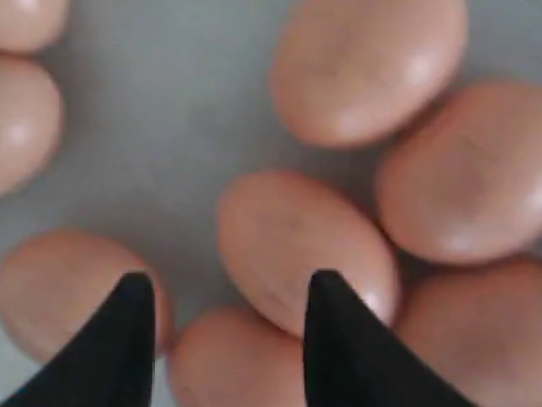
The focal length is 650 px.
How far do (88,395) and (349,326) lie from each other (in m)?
0.039

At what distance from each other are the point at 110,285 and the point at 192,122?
2.34 inches

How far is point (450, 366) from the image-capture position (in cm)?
18.1

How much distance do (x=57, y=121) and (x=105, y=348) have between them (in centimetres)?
12.9

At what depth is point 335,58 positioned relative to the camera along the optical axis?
161 mm

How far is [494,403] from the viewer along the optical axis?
0.180 m

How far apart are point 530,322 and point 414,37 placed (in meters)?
0.082

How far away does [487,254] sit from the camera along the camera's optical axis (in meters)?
0.174

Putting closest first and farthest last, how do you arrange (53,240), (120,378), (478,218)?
(120,378)
(478,218)
(53,240)

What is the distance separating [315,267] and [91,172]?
92mm

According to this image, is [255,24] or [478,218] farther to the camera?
[255,24]

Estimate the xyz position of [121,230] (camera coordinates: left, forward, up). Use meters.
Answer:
(0.053, 0.227, -0.009)

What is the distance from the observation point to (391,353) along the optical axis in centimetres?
9.3

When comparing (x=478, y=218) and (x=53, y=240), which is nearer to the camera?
(x=478, y=218)

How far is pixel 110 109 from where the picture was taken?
21.7 cm

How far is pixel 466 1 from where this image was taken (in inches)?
7.73

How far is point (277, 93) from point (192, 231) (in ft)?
0.224

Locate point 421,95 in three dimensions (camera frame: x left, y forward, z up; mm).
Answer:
(-38, 166, 28)

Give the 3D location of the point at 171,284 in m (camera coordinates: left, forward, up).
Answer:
(0.035, 0.229, -0.028)

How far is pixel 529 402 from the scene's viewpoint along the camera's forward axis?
18.0cm

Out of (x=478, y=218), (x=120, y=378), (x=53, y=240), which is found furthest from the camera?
(x=53, y=240)

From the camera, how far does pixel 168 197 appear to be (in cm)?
22.2
